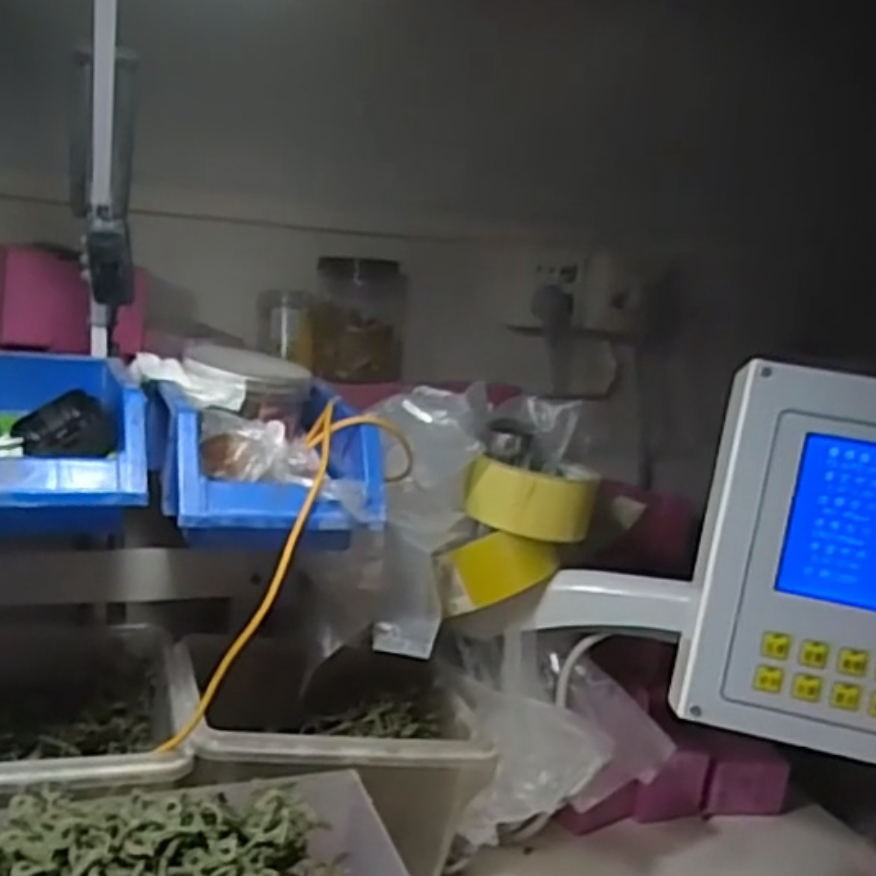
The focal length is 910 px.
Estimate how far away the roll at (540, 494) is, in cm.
65.5
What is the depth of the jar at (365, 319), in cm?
93.9
